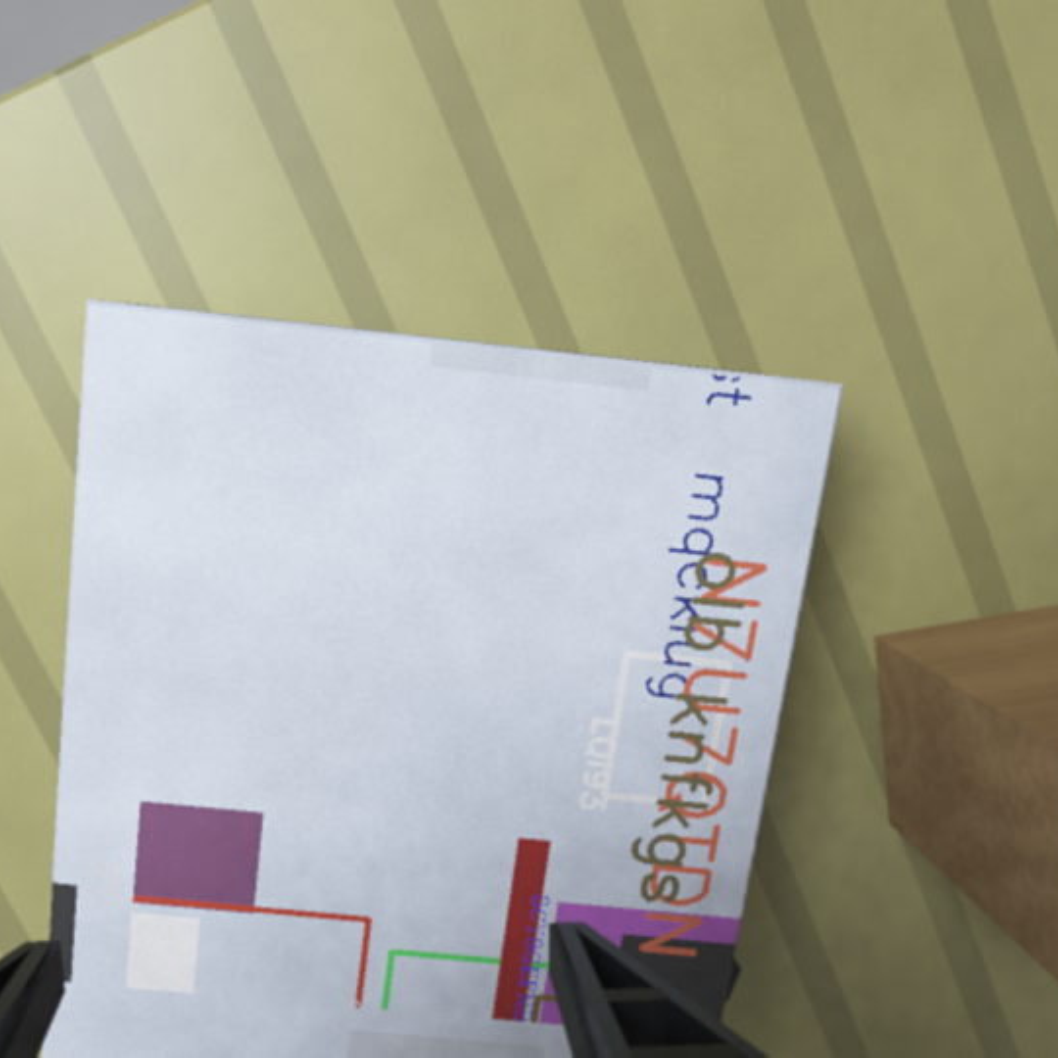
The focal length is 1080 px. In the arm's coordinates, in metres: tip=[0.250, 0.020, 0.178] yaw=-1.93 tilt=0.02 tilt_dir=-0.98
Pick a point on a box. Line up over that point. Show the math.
Box: pixel (410, 680)
Spot straight below the gripper: (325, 683)
Error right in the picture ~ 0.017 m
Error up in the picture ~ 0.000 m
Picture right, in the arm's axes = (cos(yaw), sin(yaw)) = (cos(-1.93), sin(-1.93)) = (-0.352, -0.936)
Picture up, in the arm's axes = (-sin(yaw), cos(yaw)) = (0.936, -0.352)
Move = error right * picture right + error up * picture up = 0.017 * (-0.352, -0.936) + 0.000 * (0.936, -0.352) = (-0.006, -0.016) m
Target = tip + move = (0.250, 0.020) + (-0.006, -0.016) = (0.244, 0.004) m
Length of the move = sqrt((-0.006)**2 + (-0.016)**2) = 0.017 m
Lined up already (within 0.02 m)? 0.017 < 0.02, so yes
